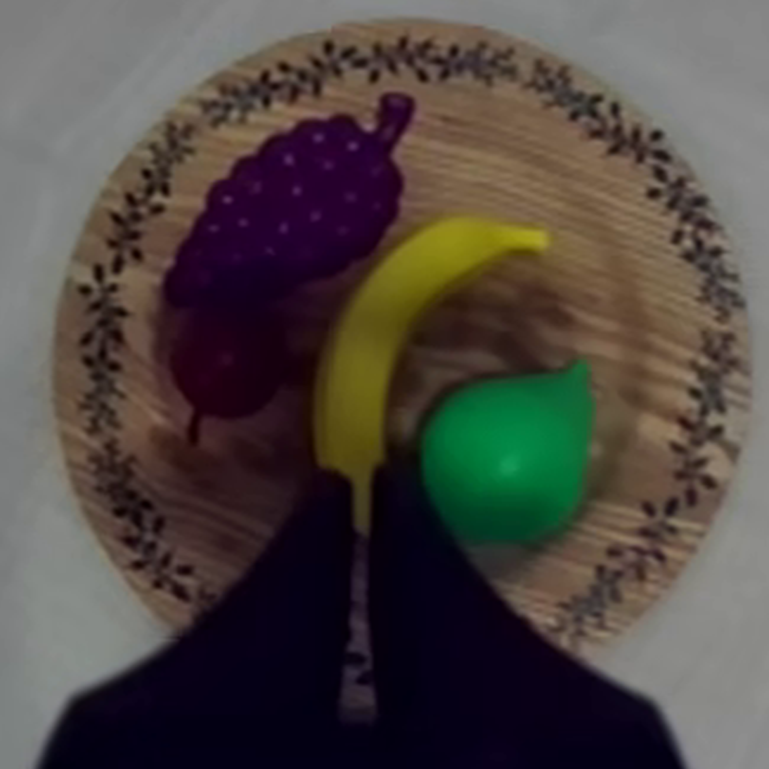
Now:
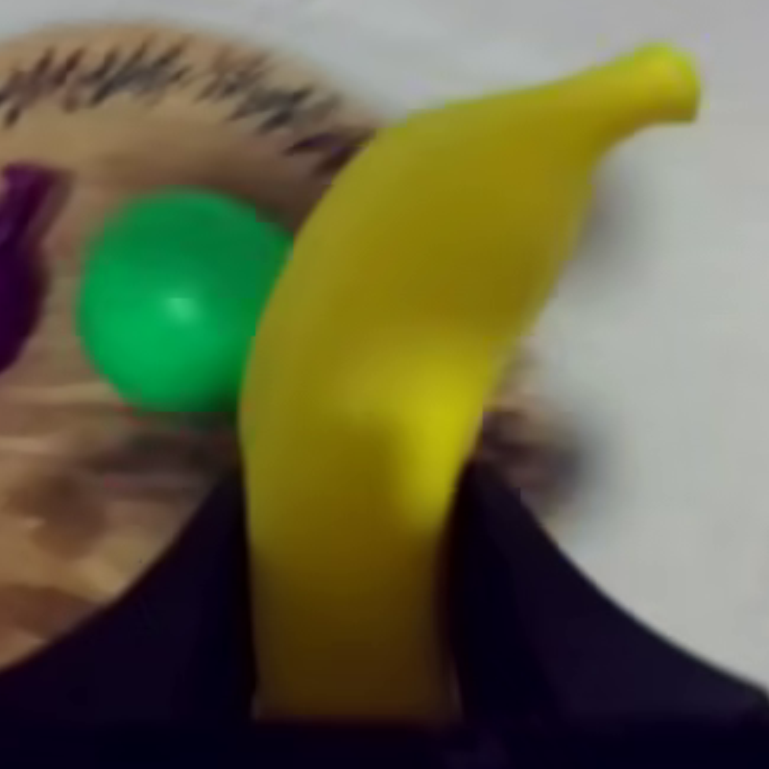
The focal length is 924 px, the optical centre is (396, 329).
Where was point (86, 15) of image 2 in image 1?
[432, 14]
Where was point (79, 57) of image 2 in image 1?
[429, 44]
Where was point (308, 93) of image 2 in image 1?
[600, 98]
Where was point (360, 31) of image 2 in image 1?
[635, 62]
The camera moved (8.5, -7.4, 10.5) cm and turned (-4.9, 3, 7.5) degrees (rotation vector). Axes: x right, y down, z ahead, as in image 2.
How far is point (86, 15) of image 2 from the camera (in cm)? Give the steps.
In image 1: (432, 14)
Lens distortion: too large to triangulate
Estimated depth ≈ 30.5 cm
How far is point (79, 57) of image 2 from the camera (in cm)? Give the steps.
In image 1: (429, 44)
Lens distortion: too large to triangulate
Estimated depth ≈ 29.4 cm
